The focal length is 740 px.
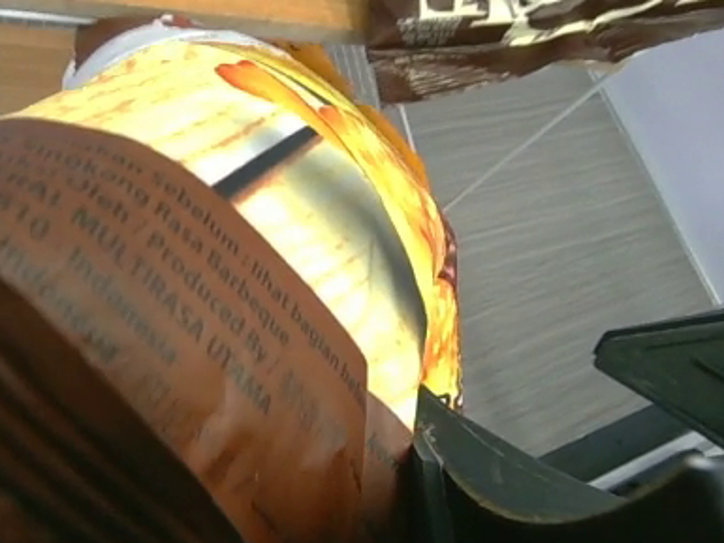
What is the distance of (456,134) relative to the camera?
67.4 cm

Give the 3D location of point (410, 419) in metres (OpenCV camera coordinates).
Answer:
(0.006, 0.020, 0.102)

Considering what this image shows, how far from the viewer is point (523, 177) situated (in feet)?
2.28

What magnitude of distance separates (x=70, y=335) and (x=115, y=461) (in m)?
0.01

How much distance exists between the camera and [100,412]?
0.06 m

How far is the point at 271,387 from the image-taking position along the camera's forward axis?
71mm

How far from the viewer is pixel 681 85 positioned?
2.686ft

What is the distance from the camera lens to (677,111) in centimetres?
82.7

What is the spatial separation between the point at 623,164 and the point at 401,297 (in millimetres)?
725

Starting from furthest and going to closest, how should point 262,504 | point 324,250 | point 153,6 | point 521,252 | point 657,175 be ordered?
point 657,175 → point 521,252 → point 153,6 → point 324,250 → point 262,504

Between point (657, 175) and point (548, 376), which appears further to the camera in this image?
point (657, 175)

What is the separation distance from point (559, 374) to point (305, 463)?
576mm

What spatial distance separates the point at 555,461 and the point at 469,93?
1.108 ft

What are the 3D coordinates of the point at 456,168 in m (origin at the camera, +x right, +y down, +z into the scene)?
(0.080, -0.090, 0.657)

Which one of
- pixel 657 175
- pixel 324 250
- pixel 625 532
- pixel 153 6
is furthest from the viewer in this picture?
pixel 657 175

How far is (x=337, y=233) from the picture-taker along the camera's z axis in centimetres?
9.1

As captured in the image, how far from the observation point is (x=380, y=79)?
282mm

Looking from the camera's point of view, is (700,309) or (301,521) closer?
(301,521)

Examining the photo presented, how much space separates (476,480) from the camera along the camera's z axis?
0.08 meters

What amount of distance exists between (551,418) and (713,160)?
377 mm

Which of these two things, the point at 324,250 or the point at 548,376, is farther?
the point at 548,376

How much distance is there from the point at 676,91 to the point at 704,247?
16.9 centimetres

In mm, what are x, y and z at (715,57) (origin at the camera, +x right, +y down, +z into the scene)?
(353, -216, 786)
